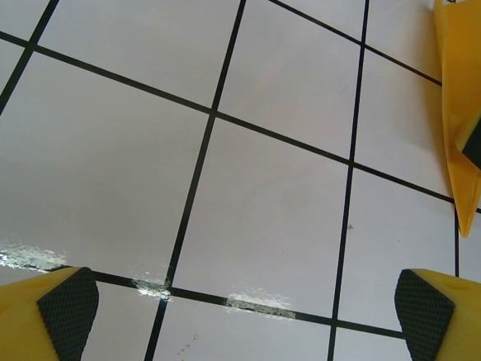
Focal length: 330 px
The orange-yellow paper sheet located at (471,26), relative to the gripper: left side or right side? right
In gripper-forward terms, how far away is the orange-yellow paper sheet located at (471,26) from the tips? That'd be 24.7cm.
